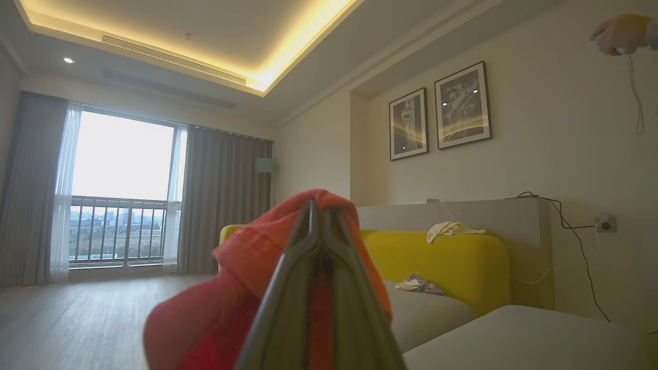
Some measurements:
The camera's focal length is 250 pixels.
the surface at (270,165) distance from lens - 3.55 m.
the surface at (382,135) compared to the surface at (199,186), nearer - The surface at (382,135).
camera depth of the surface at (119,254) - 2.72 m.
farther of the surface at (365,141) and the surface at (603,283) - The surface at (365,141).
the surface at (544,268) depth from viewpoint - 1.21 m.
